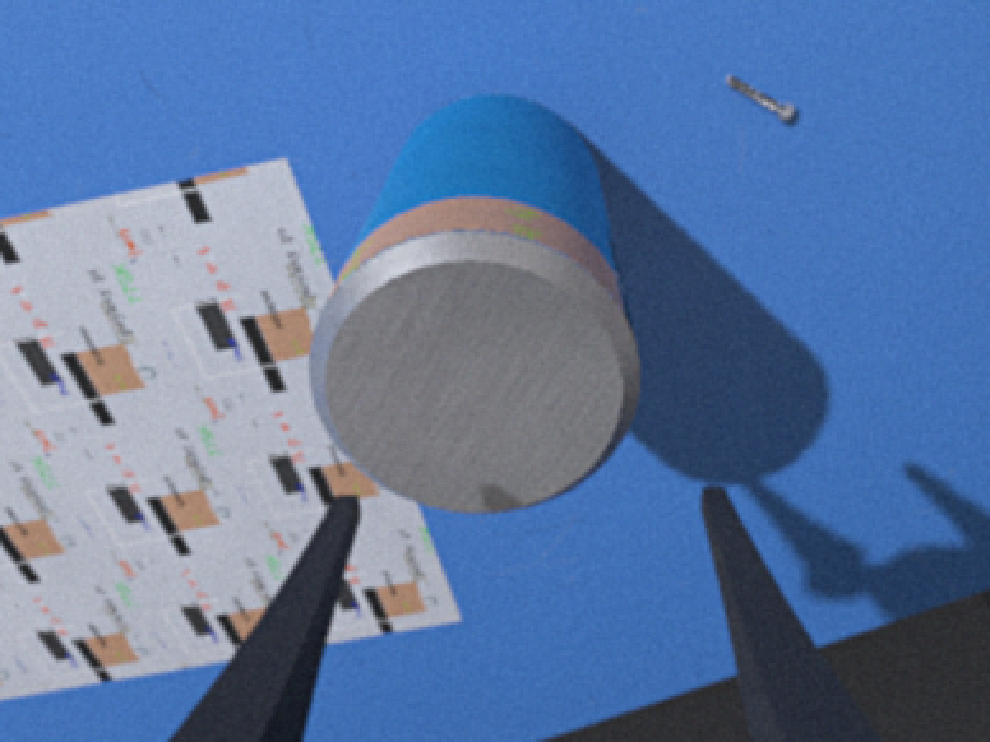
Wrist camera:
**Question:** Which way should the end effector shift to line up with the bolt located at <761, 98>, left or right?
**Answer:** Right.

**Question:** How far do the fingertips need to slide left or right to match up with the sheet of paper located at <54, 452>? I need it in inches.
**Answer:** Just about 7.2 in to the left.

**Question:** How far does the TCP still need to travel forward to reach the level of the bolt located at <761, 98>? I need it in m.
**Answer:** Approx. 0.147 m.

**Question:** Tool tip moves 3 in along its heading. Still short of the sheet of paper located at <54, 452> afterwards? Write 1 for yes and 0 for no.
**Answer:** 1

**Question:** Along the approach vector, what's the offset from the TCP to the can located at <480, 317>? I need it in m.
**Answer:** Around 0.028 m to go.

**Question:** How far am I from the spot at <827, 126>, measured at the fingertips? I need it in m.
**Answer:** I estimate 0.179 m.

